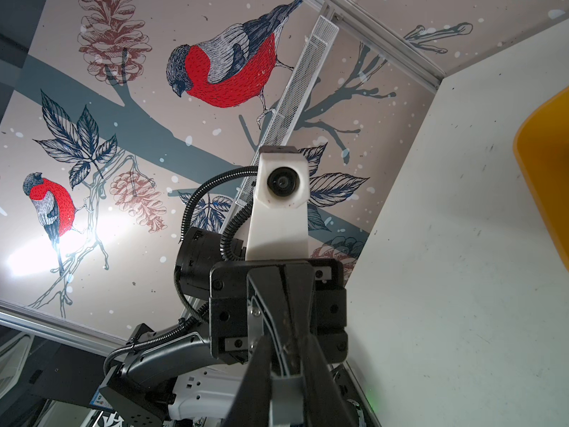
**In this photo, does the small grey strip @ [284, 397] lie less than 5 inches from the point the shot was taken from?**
Yes

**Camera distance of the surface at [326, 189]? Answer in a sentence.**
The depth is 27.8 inches.

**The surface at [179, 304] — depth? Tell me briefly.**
27.0 inches, roughly.

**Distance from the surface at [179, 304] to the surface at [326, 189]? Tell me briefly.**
Roughly 20.6 inches.

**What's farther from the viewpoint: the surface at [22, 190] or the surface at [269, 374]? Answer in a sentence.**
The surface at [22, 190] is farther.

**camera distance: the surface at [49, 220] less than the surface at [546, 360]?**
No

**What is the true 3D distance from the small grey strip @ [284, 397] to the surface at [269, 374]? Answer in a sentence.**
It comes to 0.3 inches.

